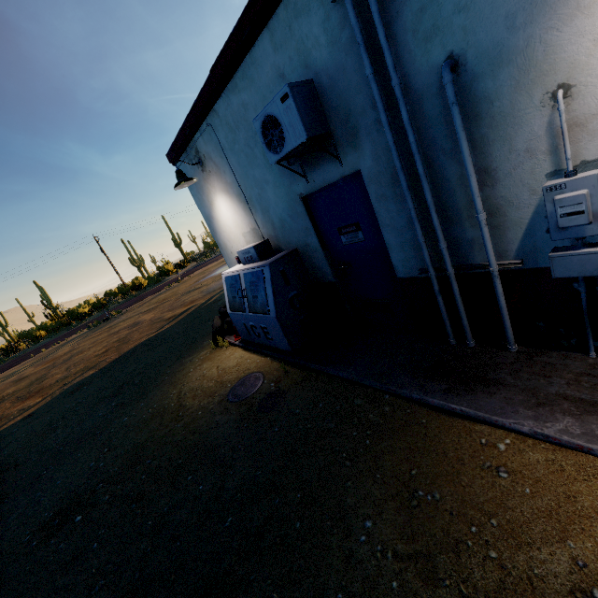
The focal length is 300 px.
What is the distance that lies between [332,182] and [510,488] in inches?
133

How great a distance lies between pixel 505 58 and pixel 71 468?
25.3 feet

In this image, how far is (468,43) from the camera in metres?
2.18

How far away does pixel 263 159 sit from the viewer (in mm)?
4461

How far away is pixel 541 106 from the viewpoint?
6.79 feet

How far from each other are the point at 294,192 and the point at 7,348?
63.9m

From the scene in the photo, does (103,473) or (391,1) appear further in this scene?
(103,473)

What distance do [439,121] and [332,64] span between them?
50.2 inches

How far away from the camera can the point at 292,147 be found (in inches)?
132

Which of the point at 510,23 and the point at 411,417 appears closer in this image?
the point at 510,23

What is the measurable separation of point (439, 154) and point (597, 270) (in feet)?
4.94

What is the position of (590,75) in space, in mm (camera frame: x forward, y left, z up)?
(1844, -1801, 1380)

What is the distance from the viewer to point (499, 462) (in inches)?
85.3

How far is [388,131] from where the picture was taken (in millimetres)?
2789

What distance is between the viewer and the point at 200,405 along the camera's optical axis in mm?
5059

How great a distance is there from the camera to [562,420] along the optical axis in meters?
2.16

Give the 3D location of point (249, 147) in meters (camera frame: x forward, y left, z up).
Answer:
(4.57, 0.76, 2.32)

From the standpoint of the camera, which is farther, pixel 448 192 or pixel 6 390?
pixel 6 390

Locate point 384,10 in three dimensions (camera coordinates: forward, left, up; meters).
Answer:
(2.45, -0.70, 2.36)

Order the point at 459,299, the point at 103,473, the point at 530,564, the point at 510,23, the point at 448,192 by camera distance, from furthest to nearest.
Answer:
1. the point at 103,473
2. the point at 459,299
3. the point at 448,192
4. the point at 510,23
5. the point at 530,564

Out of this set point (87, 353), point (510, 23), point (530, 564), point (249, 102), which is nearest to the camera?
point (530, 564)

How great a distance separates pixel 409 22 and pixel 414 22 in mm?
41

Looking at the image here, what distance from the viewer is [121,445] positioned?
16.9ft
